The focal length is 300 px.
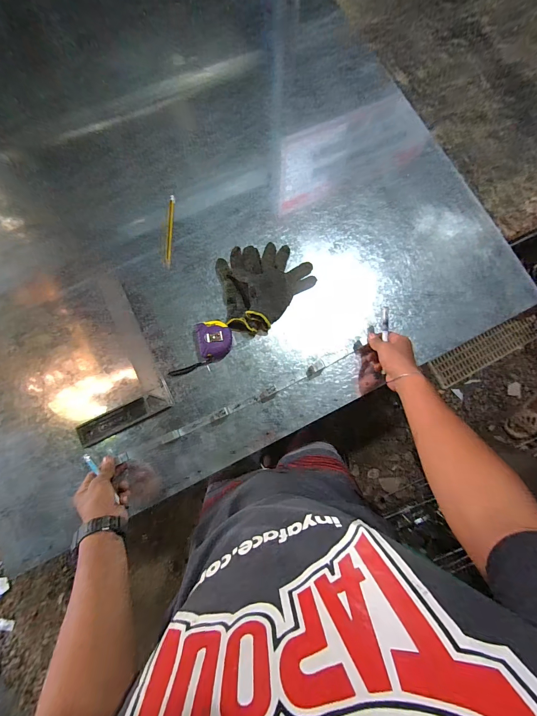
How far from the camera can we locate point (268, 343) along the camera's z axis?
2.070 ft

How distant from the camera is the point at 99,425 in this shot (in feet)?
1.93

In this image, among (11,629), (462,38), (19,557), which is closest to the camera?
(19,557)

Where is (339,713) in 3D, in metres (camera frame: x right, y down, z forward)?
(0.040, 0.200, 0.169)

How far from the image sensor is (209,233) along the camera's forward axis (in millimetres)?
664

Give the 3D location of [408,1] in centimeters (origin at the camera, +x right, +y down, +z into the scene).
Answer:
(37.4, -95.4, 80.4)

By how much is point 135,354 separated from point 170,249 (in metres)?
0.24

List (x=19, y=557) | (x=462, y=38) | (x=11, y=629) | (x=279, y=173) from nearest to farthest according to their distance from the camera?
1. (x=19, y=557)
2. (x=279, y=173)
3. (x=462, y=38)
4. (x=11, y=629)

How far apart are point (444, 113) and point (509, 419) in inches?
49.11

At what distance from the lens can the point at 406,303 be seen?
651mm

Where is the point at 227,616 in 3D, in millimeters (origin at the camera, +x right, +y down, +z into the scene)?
(-36, 226, 262)

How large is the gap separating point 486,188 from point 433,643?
86.4 cm

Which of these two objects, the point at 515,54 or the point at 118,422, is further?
the point at 515,54

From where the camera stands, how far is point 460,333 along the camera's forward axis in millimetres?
643

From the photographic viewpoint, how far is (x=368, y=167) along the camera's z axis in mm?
704

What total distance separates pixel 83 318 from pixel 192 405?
0.33m

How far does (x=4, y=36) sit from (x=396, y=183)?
1.60m

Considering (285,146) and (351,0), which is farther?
(351,0)

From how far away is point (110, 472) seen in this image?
53.9cm

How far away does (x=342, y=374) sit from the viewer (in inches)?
24.60

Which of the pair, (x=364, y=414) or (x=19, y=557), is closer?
(x=19, y=557)

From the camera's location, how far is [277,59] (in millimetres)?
1228

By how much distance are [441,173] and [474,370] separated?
1040mm
